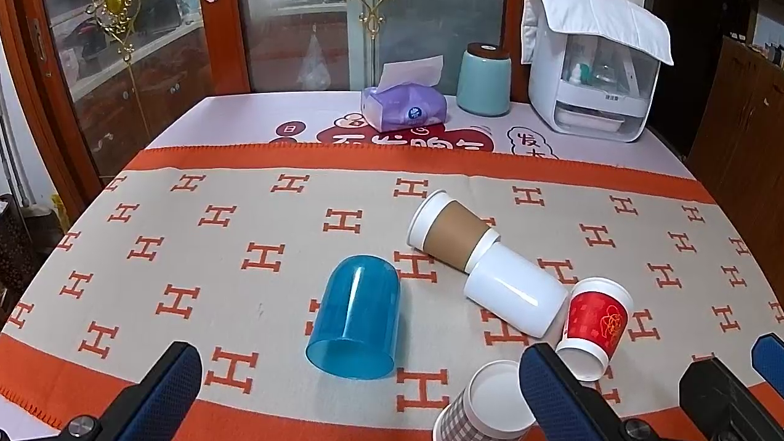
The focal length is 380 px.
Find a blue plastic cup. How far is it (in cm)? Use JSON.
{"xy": [352, 339], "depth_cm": 27.9}
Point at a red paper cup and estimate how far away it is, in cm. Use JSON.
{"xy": [598, 309], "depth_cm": 28.0}
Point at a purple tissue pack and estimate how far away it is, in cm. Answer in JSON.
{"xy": [404, 106], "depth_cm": 63.0}
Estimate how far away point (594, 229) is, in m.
0.445
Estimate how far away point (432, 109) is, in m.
0.643
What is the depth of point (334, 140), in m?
0.632
